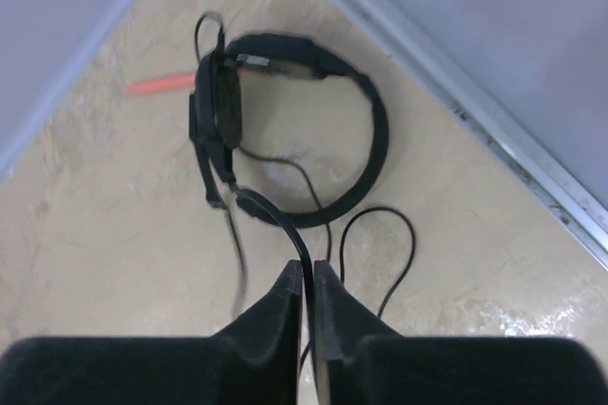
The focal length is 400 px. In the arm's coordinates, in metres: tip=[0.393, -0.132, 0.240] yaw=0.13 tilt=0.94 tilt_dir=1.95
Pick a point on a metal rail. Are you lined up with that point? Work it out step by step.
Metal rail: pixel (558, 216)
Going straight down, the gripper lands at: (389, 243)
Gap right in the image ≈ 0.139 m
Gap up in the image ≈ 0.024 m
Image right, in the arm's axes = (cos(yaw), sin(yaw)) = (cos(0.13), sin(0.13)) = (0.992, 0.130)
Image up, in the arm's axes = (-sin(yaw), cos(yaw)) = (-0.130, 0.992)
Move = gap right × image right + gap up × image up = 0.139 × (0.992, 0.130) + 0.024 × (-0.130, 0.992) = (0.135, 0.042) m
New position = tip + move = (0.393, -0.132) + (0.135, 0.042) = (0.528, -0.090) m
Distance to move = √(0.135² + 0.042²) = 0.141 m
Lined up (within 0.02 m)? 0.141 ≥ 0.02, so no
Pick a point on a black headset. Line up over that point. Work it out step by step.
Black headset: pixel (365, 175)
Going straight down, the gripper lands at: (389, 243)
Gap right in the image ≈ -0.018 m
Gap up in the image ≈ 0.059 m
Image right, in the arm's axes = (cos(yaw), sin(yaw)) = (cos(0.13), sin(0.13)) = (0.992, 0.130)
Image up, in the arm's axes = (-sin(yaw), cos(yaw)) = (-0.130, 0.992)
Move = gap right × image right + gap up × image up = -0.018 × (0.992, 0.130) + 0.059 × (-0.130, 0.992) = (-0.026, 0.056) m
New position = tip + move = (0.393, -0.132) + (-0.026, 0.056) = (0.367, -0.076) m
Distance to move = √((-0.026)² + 0.056²) = 0.062 m
Lined up to begin with (within 0.02 m)? 0.062 ≥ 0.02, so no
